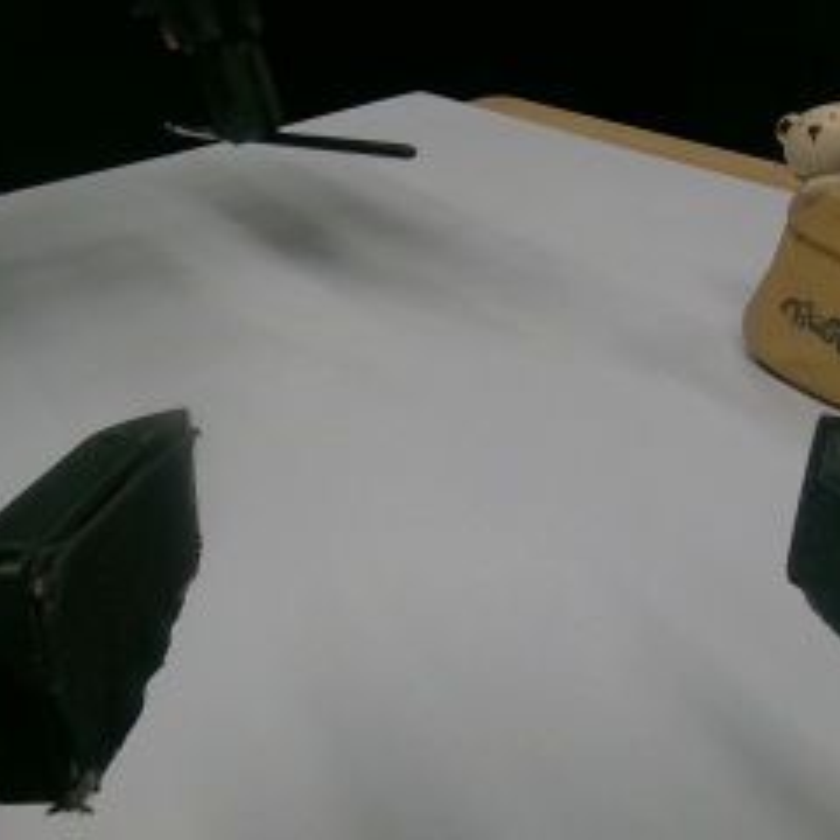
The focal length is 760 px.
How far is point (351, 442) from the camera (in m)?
0.29
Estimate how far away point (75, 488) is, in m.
0.07
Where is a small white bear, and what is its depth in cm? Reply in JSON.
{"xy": [831, 134], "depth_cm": 25.3}
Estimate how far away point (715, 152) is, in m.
0.59
